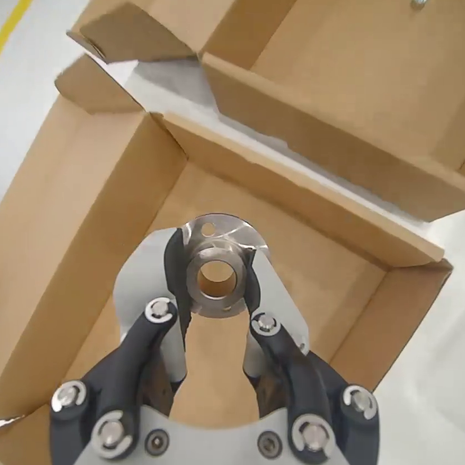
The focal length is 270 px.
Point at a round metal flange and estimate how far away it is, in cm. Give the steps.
Location: (225, 238)
Endpoints: (223, 213), (231, 315)
Size in pixels = sqrt((231 - 223)^2 + (315 - 213)^2) = 102 px
Physical size: about 5.2 cm
Distance = focal length * physical size / size in pixels = 270 * 5.2 / 102 = 13.8 cm
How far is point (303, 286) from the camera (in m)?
0.224
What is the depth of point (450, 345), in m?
0.200
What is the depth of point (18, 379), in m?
0.232
